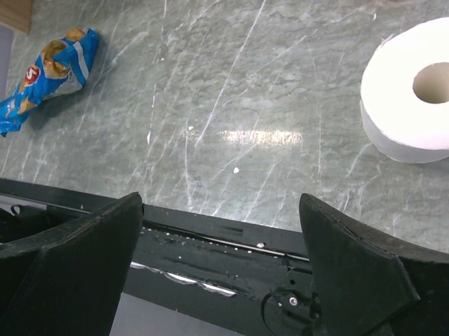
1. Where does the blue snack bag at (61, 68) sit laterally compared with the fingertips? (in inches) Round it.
Left 11 in.
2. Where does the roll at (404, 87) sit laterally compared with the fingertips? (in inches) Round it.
Right 6 in.
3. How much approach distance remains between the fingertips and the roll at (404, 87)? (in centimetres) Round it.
12 cm.
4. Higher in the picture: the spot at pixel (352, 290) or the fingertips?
The fingertips.
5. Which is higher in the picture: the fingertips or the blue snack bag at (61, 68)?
The blue snack bag at (61, 68).
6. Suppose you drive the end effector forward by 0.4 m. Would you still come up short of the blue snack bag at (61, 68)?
Nope.
